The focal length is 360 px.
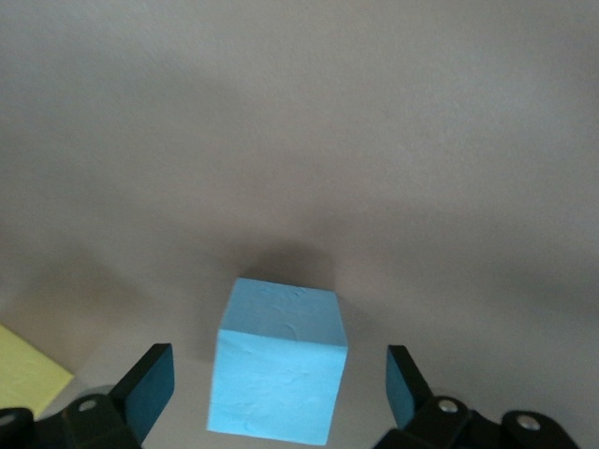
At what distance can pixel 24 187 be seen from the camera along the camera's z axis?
0.669 ft

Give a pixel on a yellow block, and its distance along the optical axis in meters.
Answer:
(23,375), 0.217 meters

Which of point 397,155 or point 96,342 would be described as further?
point 96,342

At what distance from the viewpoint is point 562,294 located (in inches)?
8.88

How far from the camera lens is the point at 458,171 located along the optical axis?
0.204 meters

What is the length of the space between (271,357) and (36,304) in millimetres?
163

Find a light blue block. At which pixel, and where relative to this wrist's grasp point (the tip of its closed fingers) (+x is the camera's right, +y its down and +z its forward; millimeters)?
[278, 371], offset (-1, 5, 5)

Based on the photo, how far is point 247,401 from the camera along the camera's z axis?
17.2cm

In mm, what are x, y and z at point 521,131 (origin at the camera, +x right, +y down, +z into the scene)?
(121, -53, 198)

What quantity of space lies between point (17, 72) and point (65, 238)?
0.299 ft

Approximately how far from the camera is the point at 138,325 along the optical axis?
229 mm

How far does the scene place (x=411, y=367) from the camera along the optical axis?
0.129 metres

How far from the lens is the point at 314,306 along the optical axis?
0.200 metres

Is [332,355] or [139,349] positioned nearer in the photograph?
[332,355]

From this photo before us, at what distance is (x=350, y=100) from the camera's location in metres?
0.193

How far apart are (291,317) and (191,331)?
0.082 meters

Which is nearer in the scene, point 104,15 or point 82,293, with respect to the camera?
point 104,15

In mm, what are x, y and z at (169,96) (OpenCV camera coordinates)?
(-70, -70, 191)

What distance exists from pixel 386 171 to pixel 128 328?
0.611ft
